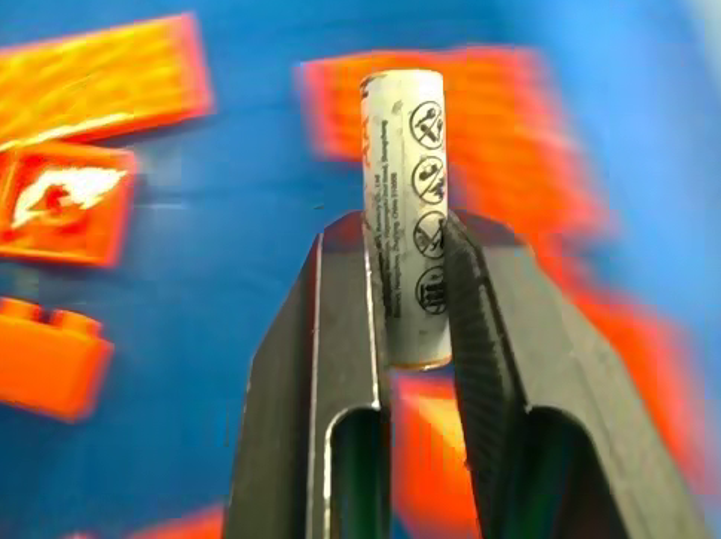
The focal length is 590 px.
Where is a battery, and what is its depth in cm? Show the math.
Location: (403, 219)
Opposite edges: (402, 68), (411, 367)
Span in pixels = √((411 - 402)² + (367 - 68)²) = 299 px
Physical span ≈ 4.8 cm
Distance = focal length · physical span / span in pixels = 590 · 4.8 / 299 = 9.5 cm
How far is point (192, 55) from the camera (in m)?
0.169
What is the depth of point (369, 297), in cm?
7.1
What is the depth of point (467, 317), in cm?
7.7
